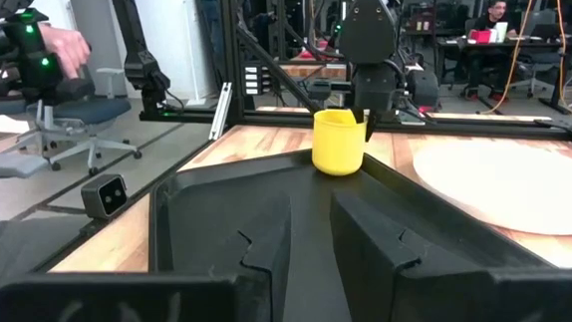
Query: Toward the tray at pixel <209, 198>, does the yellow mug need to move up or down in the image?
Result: down
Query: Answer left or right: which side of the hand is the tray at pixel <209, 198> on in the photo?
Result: left
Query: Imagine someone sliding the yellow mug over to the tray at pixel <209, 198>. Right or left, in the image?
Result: left
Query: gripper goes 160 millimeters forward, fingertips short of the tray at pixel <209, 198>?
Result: yes
